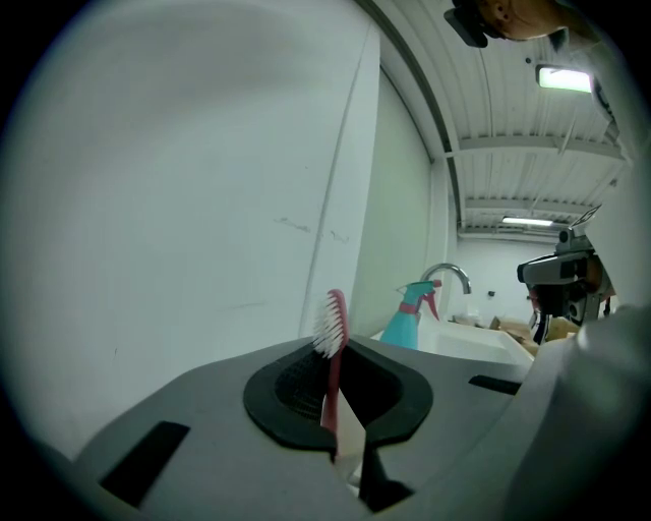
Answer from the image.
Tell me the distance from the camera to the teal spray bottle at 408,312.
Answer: About 10.3 in
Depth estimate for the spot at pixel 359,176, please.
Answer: About 9.9 in
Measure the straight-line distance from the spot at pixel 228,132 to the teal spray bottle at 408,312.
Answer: About 14.4 in
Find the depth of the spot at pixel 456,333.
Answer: About 22.3 in
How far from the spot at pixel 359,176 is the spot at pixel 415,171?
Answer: About 46.7 in
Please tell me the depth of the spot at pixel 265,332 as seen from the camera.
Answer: About 6.4 in
